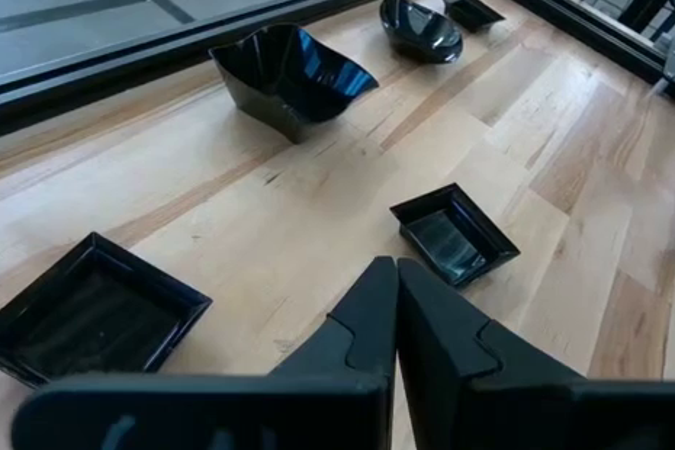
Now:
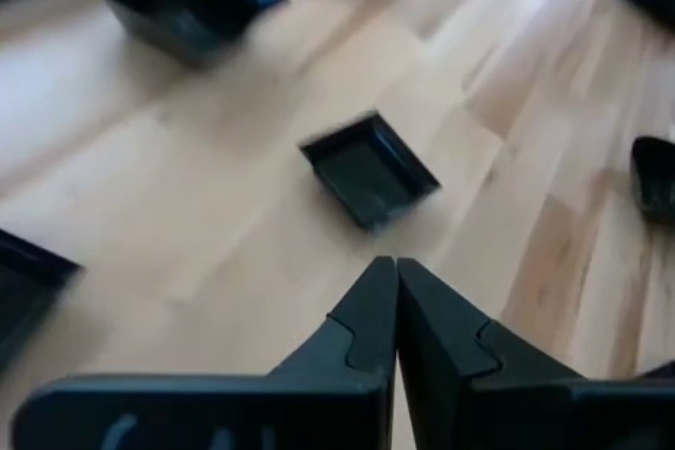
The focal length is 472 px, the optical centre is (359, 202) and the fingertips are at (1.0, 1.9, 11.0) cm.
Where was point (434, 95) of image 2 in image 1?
[501, 173]
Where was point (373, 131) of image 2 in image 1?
[452, 200]
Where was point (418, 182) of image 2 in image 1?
[496, 248]
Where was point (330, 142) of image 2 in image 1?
[415, 206]
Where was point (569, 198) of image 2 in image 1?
[639, 274]
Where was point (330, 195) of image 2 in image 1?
[415, 255]
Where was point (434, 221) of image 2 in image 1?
[514, 286]
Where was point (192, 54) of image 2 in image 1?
[295, 128]
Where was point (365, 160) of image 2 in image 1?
[445, 226]
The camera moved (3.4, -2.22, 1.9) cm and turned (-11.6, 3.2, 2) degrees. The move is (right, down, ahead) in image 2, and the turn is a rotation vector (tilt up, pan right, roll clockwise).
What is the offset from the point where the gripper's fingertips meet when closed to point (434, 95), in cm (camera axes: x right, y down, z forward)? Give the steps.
Same point in image 1: (501, 173)
Lens distortion: small
With the camera's turn undone = (501, 173) rotated by (11.6, -3.2, -2) degrees = (474, 71)
Disparity in x = 474 - 434 = 40 px
Pixels from centre = 474 - 359 = 115 px
Depth = (focal length * move right - pixels from centre * move ahead) / disparity = (472 * 3.4 - 115 * 1.9) / 40 = (1604.8 - 218.5) / 40 = 1386.3 / 40 = 34.7 cm
Right of the camera = (x - centre x) * depth / focal length = (434 - 359) * 34.7 / 472 = 5.5 cm
Down from the camera = (y - centre y) * depth / focal length = (95 - 202) * 34.7 / 472 = -7.9 cm
From the fingertips = (right, down, depth) - fingertips = (5.5, -7.9, 34.7) - (1.0, 1.9, 11.0) = (4.5, -9.8, 23.7) cm
Between the fingers? no
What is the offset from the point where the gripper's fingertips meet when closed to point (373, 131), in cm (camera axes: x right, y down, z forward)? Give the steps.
Same point in image 1: (452, 200)
Lens distortion: small
With the camera's turn undone = (452, 200) rotated by (11.6, -3.2, -2) degrees = (425, 101)
Disparity in x = 425 - 373 = 52 px
Pixels from centre = 425 - 359 = 66 px
Depth = (focal length * move right - pixels from centre * move ahead) / disparity = (472 * 3.4 - 66 * 1.9) / 52 = (1604.8 - 125.4) / 52 = 1479.4 / 52 = 28.5 cm
Right of the camera = (x - centre x) * depth / focal length = (373 - 359) * 28.5 / 472 = 0.8 cm
Down from the camera = (y - centre y) * depth / focal length = (131 - 202) * 28.5 / 472 = -4.3 cm
From the fingertips = (right, down, depth) - fingertips = (0.8, -4.3, 28.5) - (1.0, 1.9, 11.0) = (-0.2, -6.2, 17.5) cm
Between the fingers? no
